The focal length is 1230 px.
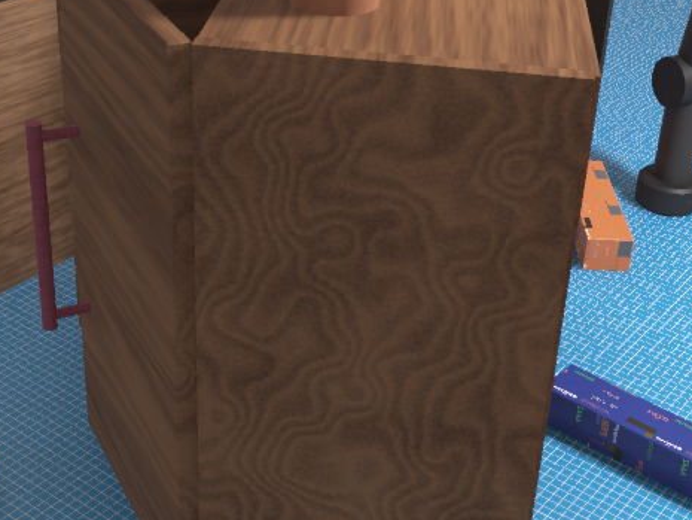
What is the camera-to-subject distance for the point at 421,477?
30.18 inches

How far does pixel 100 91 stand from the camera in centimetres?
77.5

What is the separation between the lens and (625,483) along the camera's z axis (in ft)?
3.18

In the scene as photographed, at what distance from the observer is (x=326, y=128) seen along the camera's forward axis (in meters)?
0.65

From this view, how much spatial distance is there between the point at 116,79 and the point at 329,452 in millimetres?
261

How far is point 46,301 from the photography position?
89.4 cm

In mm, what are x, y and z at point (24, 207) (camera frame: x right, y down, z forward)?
(-388, -63, 1501)

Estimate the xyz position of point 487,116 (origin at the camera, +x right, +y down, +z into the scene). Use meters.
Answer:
(0.074, -0.075, 0.640)

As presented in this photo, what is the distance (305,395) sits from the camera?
744 millimetres

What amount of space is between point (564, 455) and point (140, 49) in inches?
20.07

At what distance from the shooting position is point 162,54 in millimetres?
647

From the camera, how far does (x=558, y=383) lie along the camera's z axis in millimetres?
1021
